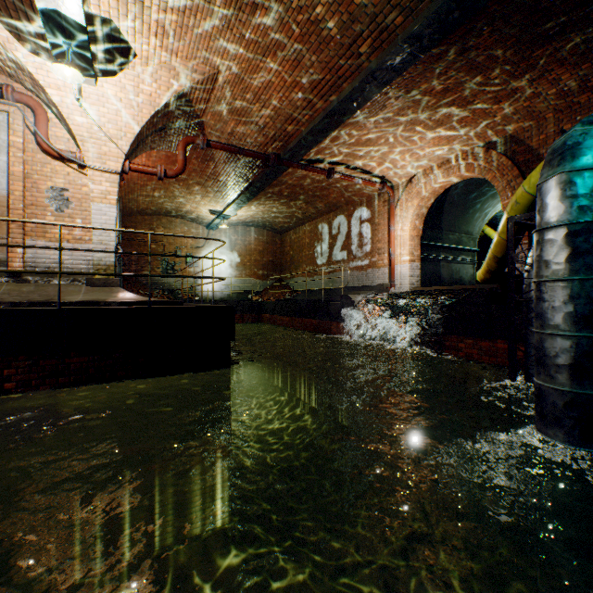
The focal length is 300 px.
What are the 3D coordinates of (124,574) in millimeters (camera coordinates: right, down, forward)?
(-2785, 4497, 4805)

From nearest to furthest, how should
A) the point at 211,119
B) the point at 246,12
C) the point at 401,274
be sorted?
the point at 246,12, the point at 211,119, the point at 401,274

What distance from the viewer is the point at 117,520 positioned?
194 inches

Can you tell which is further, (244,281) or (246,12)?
(244,281)

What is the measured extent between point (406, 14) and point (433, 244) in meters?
8.98

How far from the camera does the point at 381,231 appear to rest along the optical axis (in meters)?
11.9

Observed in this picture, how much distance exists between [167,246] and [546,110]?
16.4 m

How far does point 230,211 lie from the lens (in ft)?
46.2

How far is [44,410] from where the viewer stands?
177 inches

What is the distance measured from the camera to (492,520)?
19.4 ft

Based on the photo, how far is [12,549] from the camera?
4.30m

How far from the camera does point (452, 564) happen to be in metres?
5.57

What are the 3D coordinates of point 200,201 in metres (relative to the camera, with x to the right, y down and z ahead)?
(-4.45, -4.41, 13.76)

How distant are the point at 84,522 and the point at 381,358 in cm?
759

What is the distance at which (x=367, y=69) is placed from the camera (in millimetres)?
5508

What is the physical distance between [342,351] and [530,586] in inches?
261

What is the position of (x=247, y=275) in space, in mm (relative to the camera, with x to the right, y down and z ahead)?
(-3099, -1328, 18891)

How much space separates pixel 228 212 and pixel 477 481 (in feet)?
43.6

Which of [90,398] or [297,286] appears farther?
[297,286]

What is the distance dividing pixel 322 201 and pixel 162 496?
12.2 m

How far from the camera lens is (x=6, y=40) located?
4980 millimetres

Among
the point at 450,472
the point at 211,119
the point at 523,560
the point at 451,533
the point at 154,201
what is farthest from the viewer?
the point at 154,201

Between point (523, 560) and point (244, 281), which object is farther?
point (244, 281)
